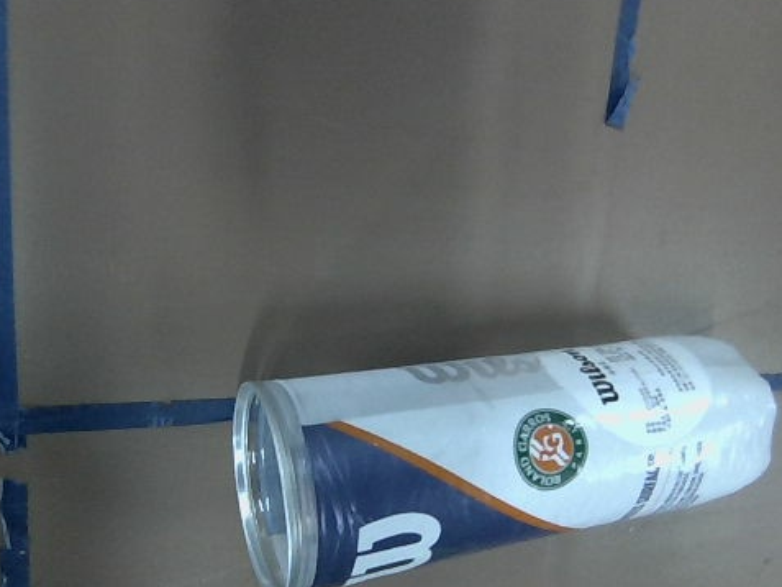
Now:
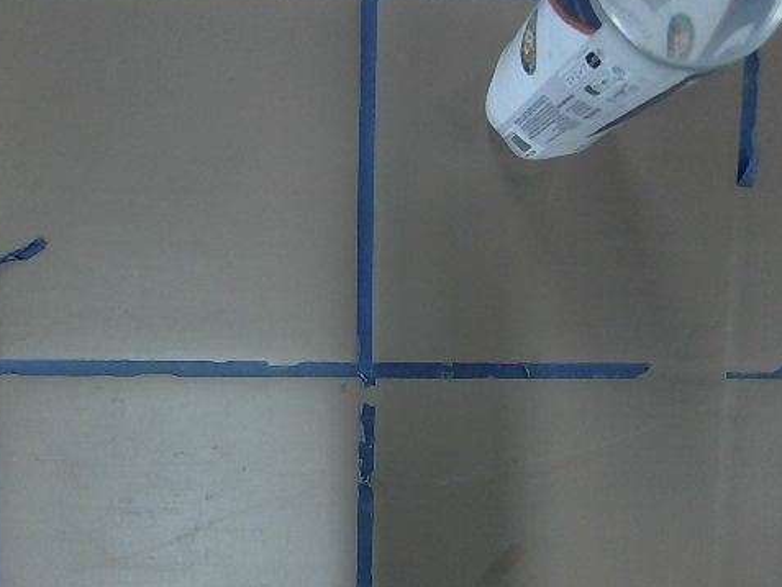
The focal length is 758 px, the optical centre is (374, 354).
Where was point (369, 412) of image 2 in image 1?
[16, 495]
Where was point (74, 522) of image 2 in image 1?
out of view
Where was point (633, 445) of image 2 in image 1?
hidden
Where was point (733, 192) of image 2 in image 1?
[600, 138]
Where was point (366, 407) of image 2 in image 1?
[9, 487]
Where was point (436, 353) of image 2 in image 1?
[141, 386]
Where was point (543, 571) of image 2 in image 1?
out of view
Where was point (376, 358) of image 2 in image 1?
[25, 399]
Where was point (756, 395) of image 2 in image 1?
hidden
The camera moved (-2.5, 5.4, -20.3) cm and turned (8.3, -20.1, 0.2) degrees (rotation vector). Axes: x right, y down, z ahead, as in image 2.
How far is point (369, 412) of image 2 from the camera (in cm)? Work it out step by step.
In image 1: (16, 495)
Lens distortion: small
Without the rotation = (16, 495) rotated by (-8.3, 20.1, -0.2) degrees = (299, 595)
Parallax in y = 595 - 412 = 183 px
Pixels from centre = 595 - 354 = 241 px
Depth = (focal length · move down - pixels from centre · move ahead) / parallax = (758 · 5.4 - 241 · (-20.3)) / 183 = (4093.2 - (-4892.3)) / 183 = 8985.5 / 183 = 49.1 cm
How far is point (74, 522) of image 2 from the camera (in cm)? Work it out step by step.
In image 1: out of view, so can't triangulate
Depth ≈ 48.7 cm
